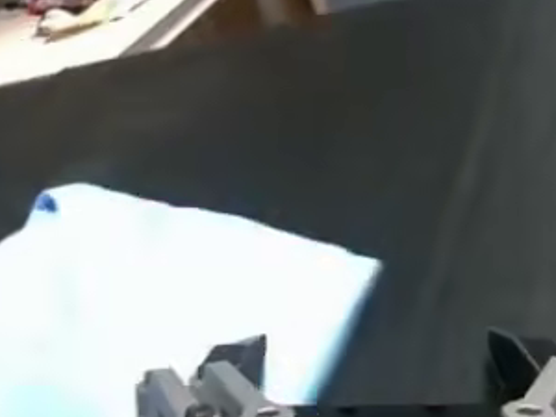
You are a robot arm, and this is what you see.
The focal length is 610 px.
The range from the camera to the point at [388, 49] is 56 centimeters.
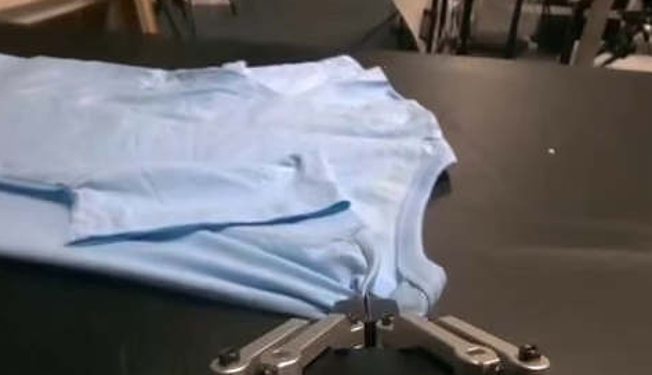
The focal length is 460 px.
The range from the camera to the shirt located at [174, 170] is 32 centimeters.
